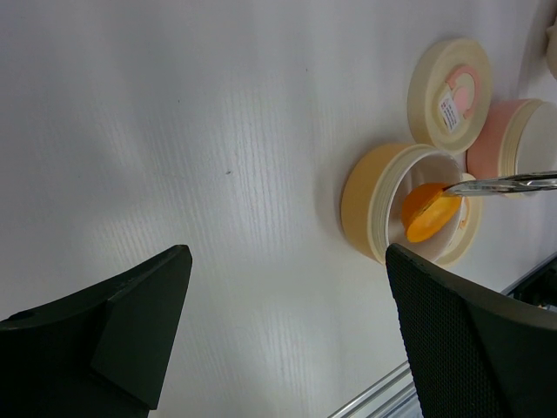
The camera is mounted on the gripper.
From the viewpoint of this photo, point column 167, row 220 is 231 mm away.
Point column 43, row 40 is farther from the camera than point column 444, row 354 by 81 mm.
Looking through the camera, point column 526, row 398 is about 63 mm away.
